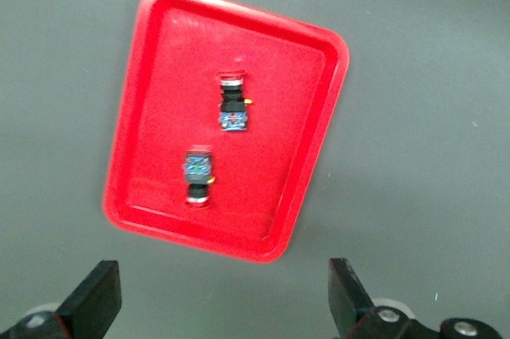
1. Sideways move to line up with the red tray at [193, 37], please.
Just about 6.2 cm left.
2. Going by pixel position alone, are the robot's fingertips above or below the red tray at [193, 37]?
In the frame, the robot's fingertips are below the red tray at [193, 37].
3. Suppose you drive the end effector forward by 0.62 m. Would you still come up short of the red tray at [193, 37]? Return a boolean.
false
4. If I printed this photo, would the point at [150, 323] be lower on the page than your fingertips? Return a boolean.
True.
